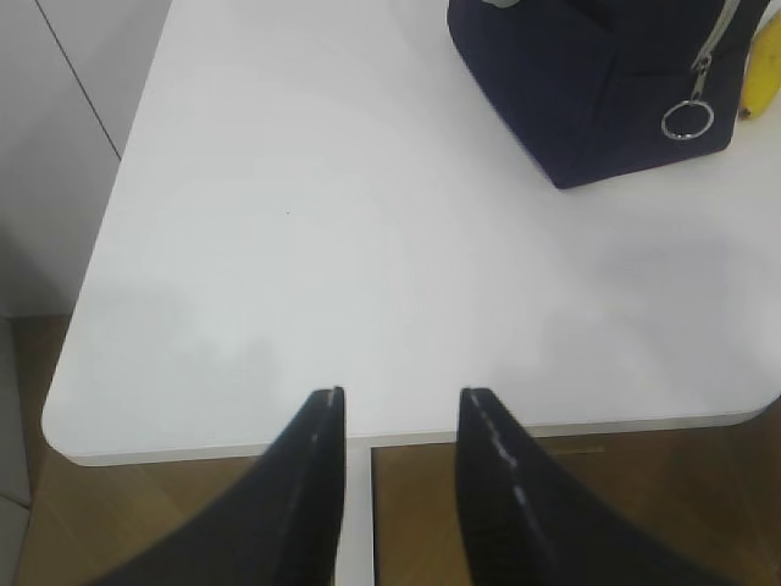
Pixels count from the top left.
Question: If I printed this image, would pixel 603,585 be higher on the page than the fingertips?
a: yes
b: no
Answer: b

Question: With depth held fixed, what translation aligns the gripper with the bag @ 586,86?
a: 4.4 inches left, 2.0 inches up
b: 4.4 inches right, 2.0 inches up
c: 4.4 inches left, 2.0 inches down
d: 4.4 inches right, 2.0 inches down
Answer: b

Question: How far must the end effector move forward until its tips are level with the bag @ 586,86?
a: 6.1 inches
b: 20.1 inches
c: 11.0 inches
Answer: c

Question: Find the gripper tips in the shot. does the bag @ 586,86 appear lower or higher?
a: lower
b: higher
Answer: b

